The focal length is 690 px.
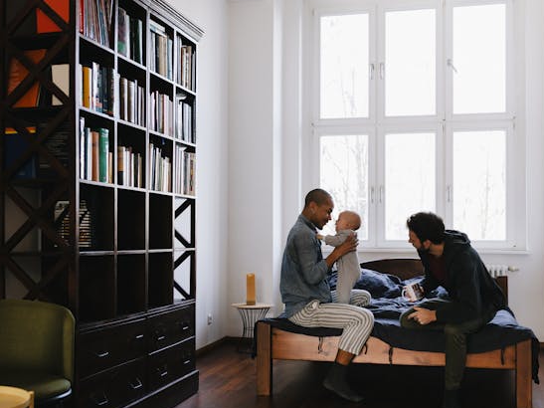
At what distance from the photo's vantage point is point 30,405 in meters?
2.36

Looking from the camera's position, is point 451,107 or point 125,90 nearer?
point 125,90

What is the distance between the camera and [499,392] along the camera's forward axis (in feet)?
14.5

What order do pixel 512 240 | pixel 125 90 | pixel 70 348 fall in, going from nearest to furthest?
pixel 70 348
pixel 125 90
pixel 512 240

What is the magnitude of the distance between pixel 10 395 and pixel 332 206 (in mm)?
2433

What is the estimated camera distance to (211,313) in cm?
591

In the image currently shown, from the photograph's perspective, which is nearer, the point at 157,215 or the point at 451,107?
the point at 157,215

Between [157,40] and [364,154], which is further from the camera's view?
[364,154]

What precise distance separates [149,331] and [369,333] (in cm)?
130

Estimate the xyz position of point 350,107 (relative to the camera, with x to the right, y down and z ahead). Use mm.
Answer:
(770, -939, 6740)

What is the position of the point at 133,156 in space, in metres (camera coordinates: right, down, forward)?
(-0.76, -0.26, 3.78)

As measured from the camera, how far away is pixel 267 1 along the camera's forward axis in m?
6.32

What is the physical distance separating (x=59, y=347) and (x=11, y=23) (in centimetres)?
151

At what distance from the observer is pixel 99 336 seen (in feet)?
10.8

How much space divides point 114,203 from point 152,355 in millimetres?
934

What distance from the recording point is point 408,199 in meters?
6.53

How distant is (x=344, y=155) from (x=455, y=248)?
288 cm

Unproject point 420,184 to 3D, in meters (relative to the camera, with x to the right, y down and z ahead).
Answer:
(1.41, -0.18, 6.51)

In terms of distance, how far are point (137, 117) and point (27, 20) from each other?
0.75 m

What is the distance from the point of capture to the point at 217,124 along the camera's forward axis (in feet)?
20.1

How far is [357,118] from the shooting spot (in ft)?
21.9

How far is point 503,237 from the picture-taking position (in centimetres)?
630

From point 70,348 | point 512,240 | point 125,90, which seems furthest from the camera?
point 512,240
